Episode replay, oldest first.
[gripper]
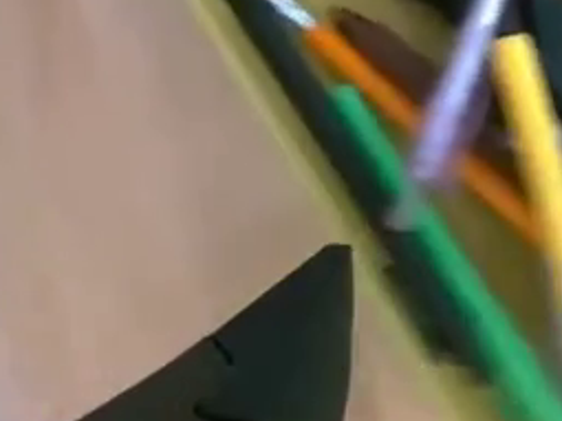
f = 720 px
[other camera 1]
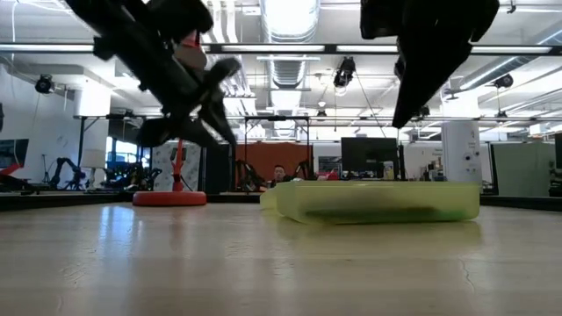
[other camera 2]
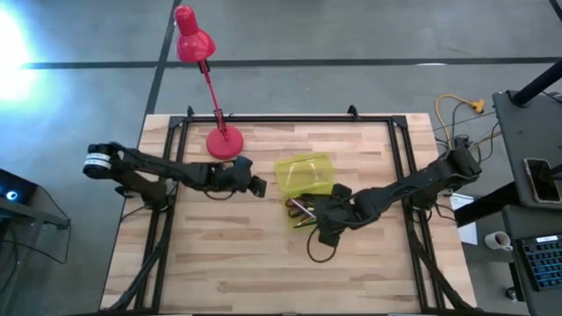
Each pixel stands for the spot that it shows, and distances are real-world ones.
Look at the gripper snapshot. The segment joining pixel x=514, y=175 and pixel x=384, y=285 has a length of 49 millimetres.
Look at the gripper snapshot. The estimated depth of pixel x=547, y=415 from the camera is 186 millimetres.
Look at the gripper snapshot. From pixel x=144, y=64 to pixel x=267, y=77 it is 36 millimetres.
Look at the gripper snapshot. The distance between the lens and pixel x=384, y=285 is 208 millimetres.
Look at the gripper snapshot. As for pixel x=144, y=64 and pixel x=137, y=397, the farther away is pixel x=144, y=64.
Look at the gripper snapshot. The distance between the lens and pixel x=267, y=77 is 212 millimetres.
